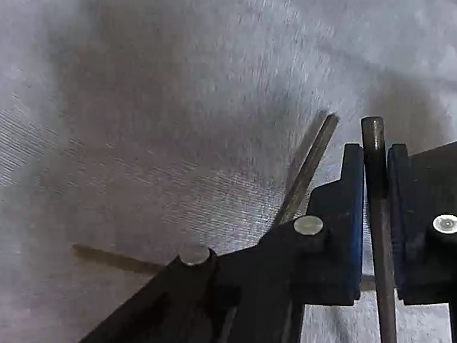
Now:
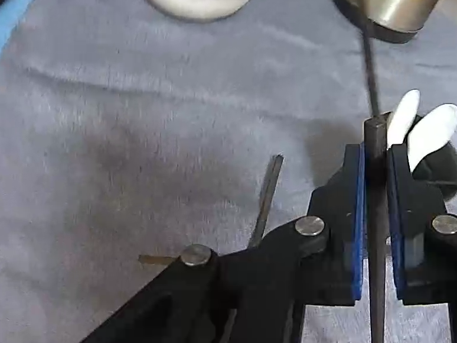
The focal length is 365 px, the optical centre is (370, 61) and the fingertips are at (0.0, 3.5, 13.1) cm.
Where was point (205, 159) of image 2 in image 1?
[229, 86]
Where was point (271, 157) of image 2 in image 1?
[318, 112]
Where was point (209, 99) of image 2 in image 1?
out of view
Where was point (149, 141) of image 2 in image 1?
[151, 39]
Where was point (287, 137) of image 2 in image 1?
[348, 86]
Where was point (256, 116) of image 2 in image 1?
[312, 43]
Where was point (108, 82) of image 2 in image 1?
out of view
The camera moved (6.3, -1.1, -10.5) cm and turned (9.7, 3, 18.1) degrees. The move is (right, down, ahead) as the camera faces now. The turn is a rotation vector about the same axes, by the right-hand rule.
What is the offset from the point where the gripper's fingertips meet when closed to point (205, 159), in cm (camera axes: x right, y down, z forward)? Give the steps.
Same point in image 1: (229, 86)
Lens distortion: too large to triangulate
Depth: about 27.2 cm
Right of the camera: about -13.6 cm
Down from the camera: about 8.1 cm
From the fingertips = (right, down, depth) - fingertips = (-13.6, 8.1, 27.2) - (0.0, 3.5, 13.1) = (-13.6, 4.6, 14.1) cm
If I closed now, would that point be between the fingertips? no
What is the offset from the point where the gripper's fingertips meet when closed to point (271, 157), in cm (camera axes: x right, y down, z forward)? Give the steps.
Same point in image 1: (318, 112)
Lens distortion: too large to triangulate
Depth: about 30.8 cm
Right of the camera: about -8.8 cm
Down from the camera: about 8.5 cm
From the fingertips = (right, down, depth) - fingertips = (-8.8, 8.5, 30.8) - (0.0, 3.5, 13.1) = (-8.8, 5.0, 17.7) cm
If I closed now, would that point be between the fingertips? no
